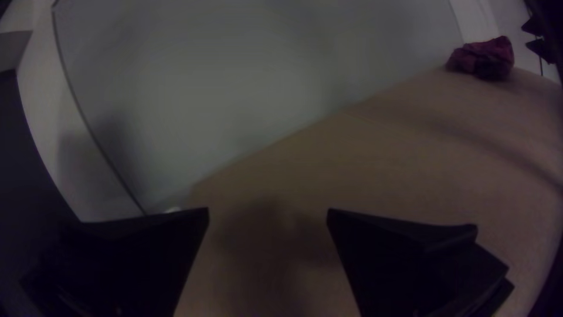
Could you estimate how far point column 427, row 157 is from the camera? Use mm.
214 mm.
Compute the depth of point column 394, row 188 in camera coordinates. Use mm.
208 mm.
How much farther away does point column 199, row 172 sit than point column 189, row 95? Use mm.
119 mm.
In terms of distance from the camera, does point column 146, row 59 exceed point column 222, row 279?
Yes.
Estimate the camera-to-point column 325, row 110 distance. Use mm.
668 mm.
